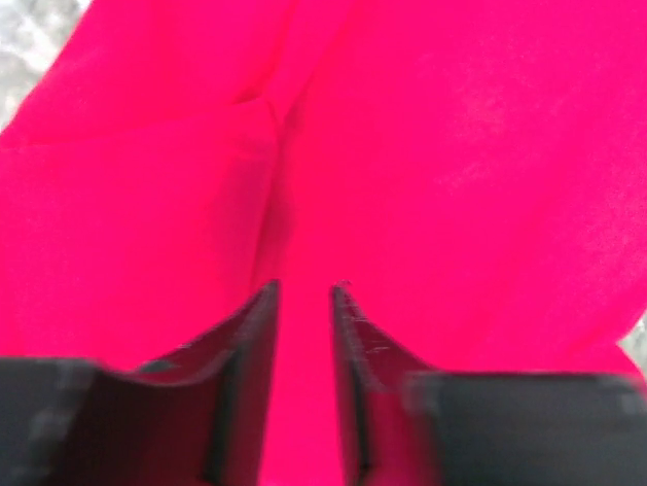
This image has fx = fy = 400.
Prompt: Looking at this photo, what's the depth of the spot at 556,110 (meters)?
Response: 0.225 m

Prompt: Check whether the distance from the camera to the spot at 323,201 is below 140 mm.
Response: No

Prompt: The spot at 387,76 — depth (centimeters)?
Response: 20.1 cm

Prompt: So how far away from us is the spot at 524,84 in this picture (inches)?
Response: 8.6 in

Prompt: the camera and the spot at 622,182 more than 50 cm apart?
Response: No

